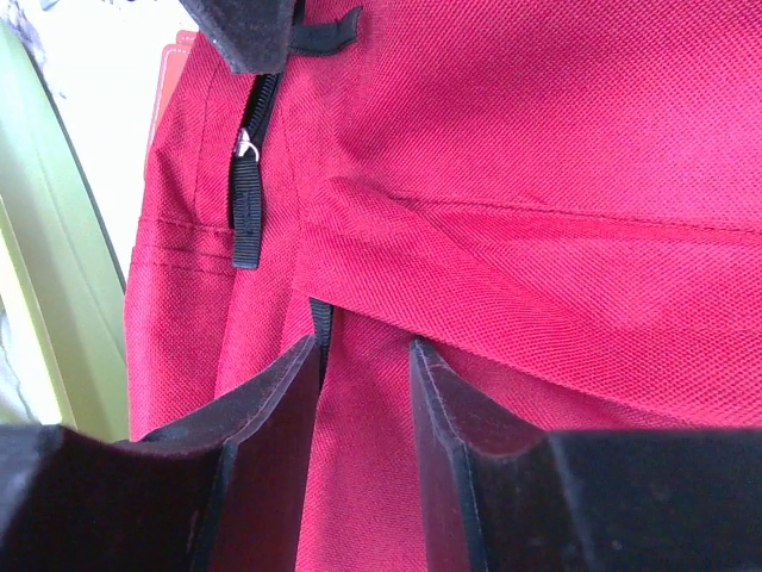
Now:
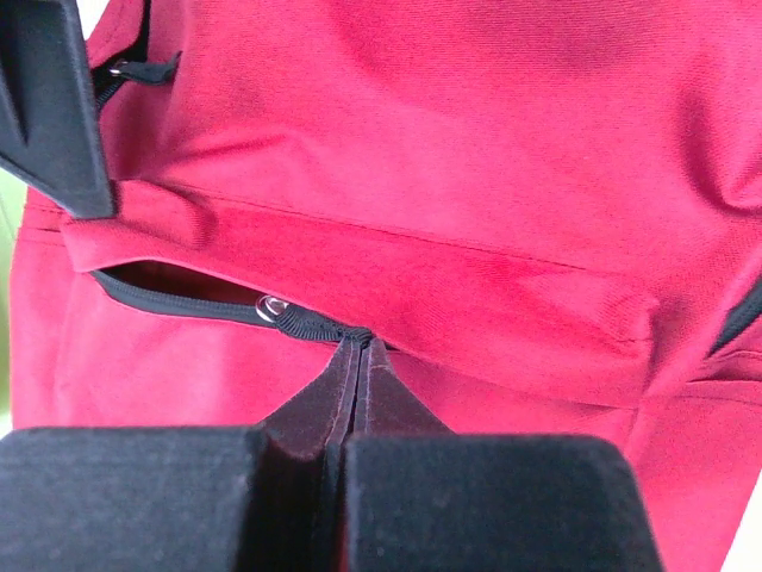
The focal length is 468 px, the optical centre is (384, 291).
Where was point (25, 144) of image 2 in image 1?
moved
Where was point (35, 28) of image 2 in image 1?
moved
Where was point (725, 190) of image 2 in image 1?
out of view
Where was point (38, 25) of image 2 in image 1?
moved
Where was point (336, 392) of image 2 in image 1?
on the gripper
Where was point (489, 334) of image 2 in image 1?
out of view
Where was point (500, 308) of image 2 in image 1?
out of view
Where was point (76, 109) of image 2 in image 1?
moved
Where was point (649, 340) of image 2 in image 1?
out of view
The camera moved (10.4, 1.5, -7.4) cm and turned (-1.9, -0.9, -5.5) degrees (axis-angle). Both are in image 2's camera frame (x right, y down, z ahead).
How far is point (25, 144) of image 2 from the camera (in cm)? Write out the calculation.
Match in image 1: it moved, so can't triangulate
Depth ~ 16.1 cm
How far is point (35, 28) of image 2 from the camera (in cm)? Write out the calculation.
Match in image 1: it moved, so can't triangulate
Depth ~ 14.3 cm
